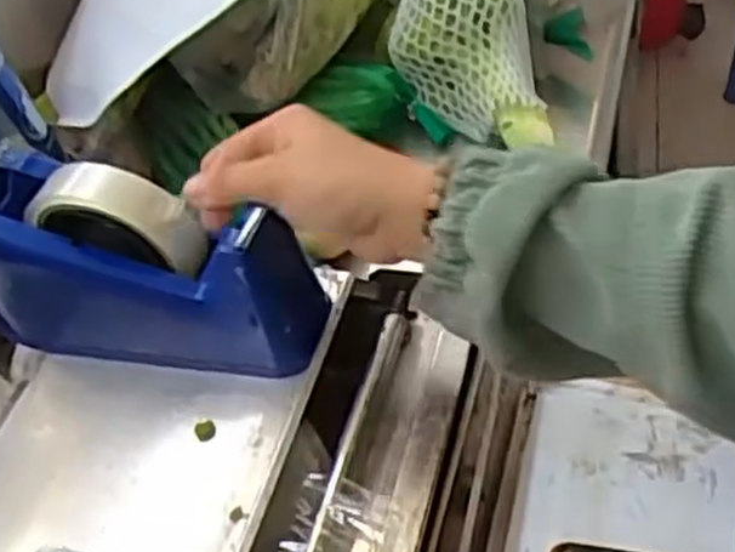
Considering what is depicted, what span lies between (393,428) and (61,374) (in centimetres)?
20.9

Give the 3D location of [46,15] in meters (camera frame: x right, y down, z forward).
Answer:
(-0.276, -0.228, 0.834)

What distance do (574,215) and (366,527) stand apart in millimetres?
194

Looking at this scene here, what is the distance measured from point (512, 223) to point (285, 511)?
0.666 feet

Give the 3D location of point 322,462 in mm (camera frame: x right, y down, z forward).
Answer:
(-25, 109, 570)

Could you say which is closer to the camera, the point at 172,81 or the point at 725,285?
the point at 725,285

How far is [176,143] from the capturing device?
0.817 metres

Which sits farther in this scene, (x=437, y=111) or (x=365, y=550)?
(x=437, y=111)

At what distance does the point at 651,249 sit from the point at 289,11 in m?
0.482

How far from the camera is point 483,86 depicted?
767 mm

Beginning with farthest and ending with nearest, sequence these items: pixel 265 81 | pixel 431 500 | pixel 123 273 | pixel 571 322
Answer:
pixel 265 81, pixel 123 273, pixel 431 500, pixel 571 322

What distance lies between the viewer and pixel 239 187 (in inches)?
17.92

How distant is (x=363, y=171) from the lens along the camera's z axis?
0.432 metres

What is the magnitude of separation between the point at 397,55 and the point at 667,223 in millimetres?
454

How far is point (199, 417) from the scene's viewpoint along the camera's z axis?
55.3 centimetres

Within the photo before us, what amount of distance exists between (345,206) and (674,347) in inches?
6.48

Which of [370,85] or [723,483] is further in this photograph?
[370,85]

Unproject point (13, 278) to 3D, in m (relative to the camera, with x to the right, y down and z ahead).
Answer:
(-0.201, -0.001, 0.575)

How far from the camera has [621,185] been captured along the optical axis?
42.5 centimetres

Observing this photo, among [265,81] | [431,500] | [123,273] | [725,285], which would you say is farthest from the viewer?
[265,81]

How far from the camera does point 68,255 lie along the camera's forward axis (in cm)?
55.0

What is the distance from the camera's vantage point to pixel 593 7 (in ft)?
2.878

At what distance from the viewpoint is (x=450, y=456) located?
0.510 metres
